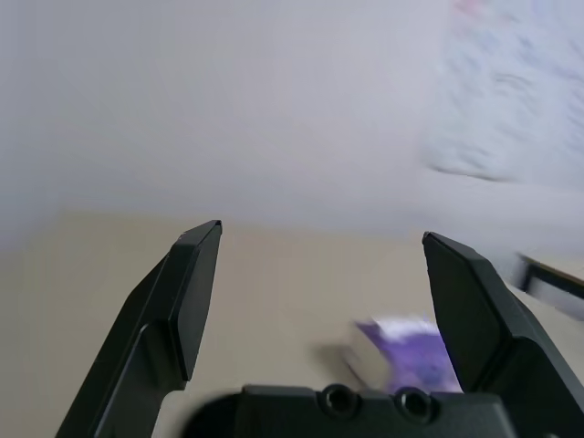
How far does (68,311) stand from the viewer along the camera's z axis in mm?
500

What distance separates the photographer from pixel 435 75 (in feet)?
3.858

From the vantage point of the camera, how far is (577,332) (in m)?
0.724

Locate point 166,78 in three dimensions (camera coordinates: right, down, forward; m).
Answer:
(-0.335, -0.387, 0.959)

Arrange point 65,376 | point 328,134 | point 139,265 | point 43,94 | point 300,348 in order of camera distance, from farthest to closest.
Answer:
point 328,134 > point 43,94 > point 139,265 > point 300,348 > point 65,376

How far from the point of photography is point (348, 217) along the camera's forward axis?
1.226 m

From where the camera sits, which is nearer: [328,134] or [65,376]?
[65,376]

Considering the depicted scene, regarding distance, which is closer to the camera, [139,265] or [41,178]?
[139,265]

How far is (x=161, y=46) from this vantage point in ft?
3.076

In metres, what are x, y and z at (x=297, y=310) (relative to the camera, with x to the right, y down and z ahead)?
(0.011, 0.153, 0.617)

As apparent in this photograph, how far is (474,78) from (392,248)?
0.666 m

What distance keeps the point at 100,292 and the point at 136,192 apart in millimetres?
504

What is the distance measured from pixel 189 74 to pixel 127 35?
173 millimetres

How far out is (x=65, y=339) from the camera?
1.450ft

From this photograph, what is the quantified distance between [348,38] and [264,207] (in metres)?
0.568

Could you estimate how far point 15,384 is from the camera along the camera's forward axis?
0.365 m

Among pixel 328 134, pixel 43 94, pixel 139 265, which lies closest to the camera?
pixel 139 265

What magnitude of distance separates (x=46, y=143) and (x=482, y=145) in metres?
1.385

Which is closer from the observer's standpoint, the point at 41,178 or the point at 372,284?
the point at 372,284

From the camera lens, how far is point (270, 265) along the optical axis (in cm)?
79.0

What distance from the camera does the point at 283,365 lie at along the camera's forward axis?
1.540 ft

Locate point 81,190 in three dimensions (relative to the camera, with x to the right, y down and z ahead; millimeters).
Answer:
(-569, -85, 968)

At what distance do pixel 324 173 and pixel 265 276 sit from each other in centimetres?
53.0
